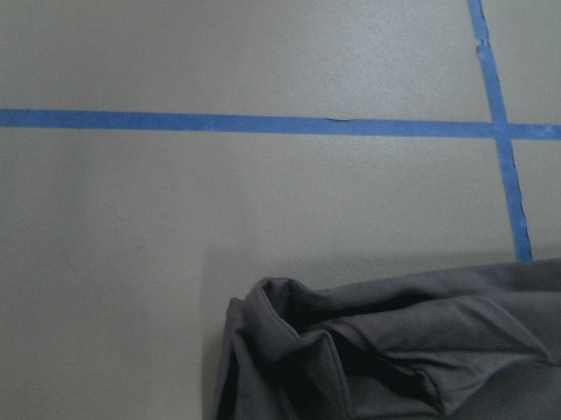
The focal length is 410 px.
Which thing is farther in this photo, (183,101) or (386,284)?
(183,101)

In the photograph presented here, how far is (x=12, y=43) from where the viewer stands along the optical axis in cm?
21.8

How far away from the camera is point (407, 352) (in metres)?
0.19

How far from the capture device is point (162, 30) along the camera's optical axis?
9.03 inches

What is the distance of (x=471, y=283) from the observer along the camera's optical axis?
20.3cm

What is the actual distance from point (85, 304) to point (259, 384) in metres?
0.09

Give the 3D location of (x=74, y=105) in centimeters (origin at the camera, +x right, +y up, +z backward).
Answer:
(-10.8, 5.6, -21.2)

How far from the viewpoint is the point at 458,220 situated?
8.60 inches

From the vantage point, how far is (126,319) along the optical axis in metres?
0.19

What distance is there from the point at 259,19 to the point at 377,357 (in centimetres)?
19.5

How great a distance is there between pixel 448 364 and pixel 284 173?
4.79 inches

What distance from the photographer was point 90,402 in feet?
0.58

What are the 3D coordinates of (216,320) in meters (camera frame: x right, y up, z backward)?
(-0.030, -0.051, -0.192)

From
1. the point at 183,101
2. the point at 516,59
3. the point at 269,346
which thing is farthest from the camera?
the point at 516,59

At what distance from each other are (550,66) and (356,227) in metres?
0.17

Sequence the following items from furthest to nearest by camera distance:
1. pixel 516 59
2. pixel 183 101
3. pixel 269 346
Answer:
pixel 516 59
pixel 183 101
pixel 269 346

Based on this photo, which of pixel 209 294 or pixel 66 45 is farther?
pixel 66 45

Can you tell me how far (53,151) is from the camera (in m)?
0.20

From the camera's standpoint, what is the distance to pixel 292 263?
0.665ft

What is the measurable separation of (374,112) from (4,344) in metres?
0.21

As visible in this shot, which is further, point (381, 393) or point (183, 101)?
point (183, 101)

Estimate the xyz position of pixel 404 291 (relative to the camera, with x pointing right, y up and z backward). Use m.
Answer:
(0.059, -0.038, -0.195)

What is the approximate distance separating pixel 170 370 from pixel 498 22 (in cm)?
27.8
